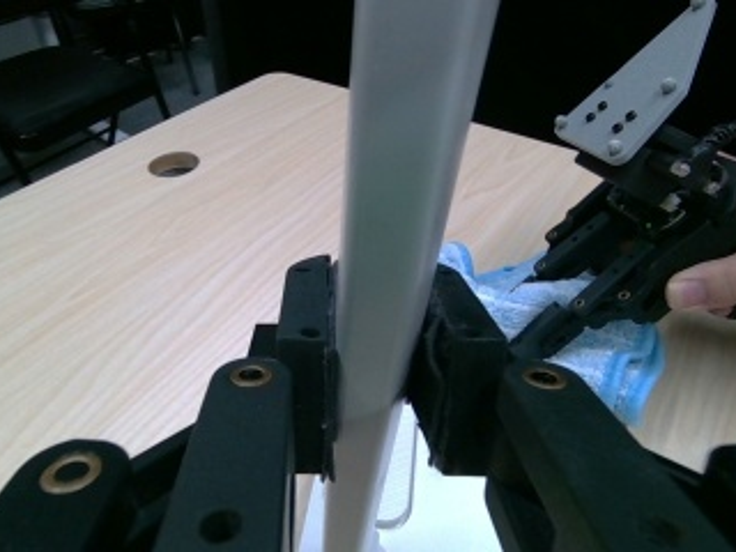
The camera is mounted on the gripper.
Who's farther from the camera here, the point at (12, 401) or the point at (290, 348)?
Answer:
the point at (12, 401)
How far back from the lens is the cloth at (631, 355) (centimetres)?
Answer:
26.9 centimetres
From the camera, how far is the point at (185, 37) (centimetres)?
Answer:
223.0 centimetres
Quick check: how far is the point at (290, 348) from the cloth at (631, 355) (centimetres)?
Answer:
24.4 centimetres
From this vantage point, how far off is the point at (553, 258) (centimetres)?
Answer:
30.0 centimetres
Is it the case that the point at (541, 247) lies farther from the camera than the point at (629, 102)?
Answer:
yes
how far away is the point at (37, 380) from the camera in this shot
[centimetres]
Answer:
28.0 centimetres
